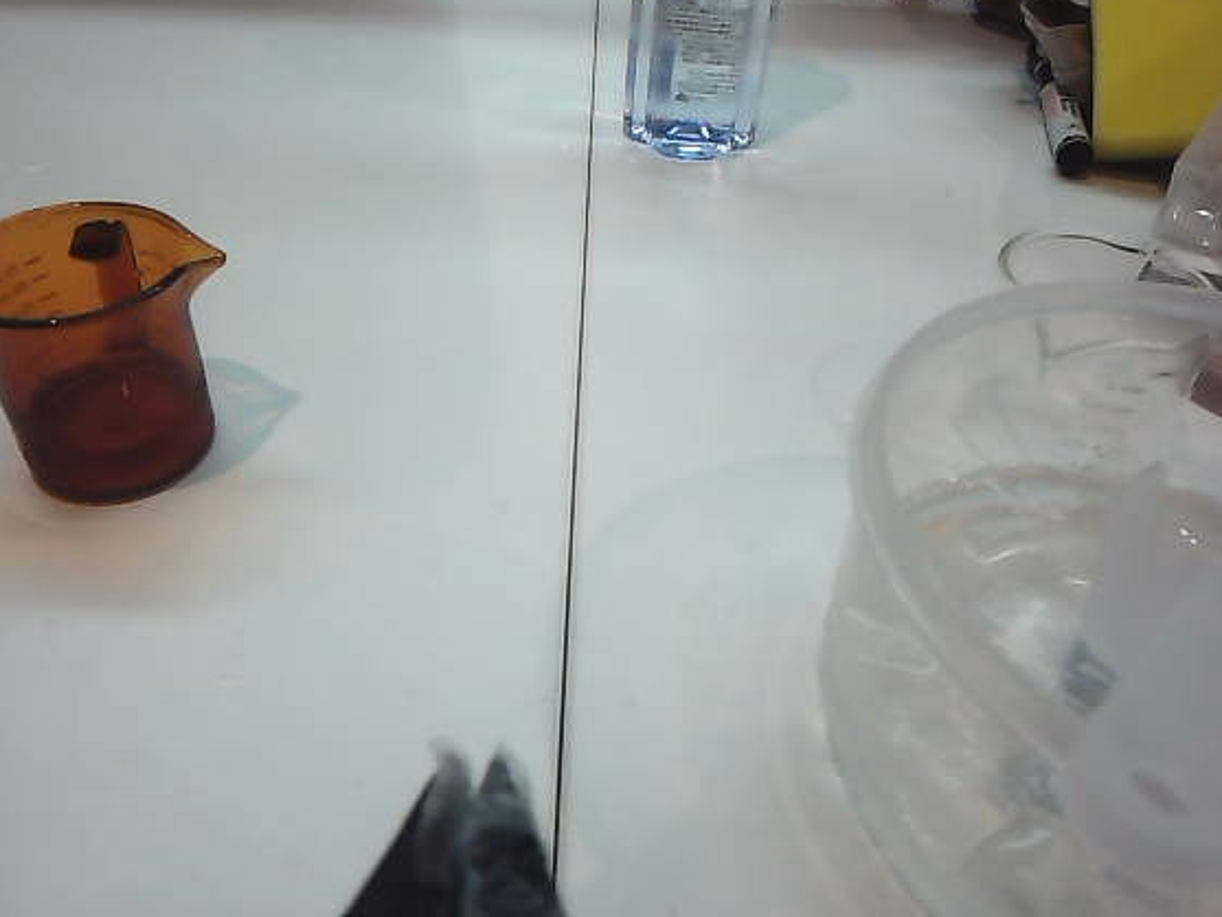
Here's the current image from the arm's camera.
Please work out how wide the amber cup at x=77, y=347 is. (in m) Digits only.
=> 0.065
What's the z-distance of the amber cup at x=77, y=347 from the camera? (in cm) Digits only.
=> 23.8
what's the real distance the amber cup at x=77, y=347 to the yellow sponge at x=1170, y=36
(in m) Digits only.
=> 0.435
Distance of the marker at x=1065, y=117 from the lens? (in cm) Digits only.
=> 45.0
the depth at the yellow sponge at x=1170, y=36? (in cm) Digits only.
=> 42.2
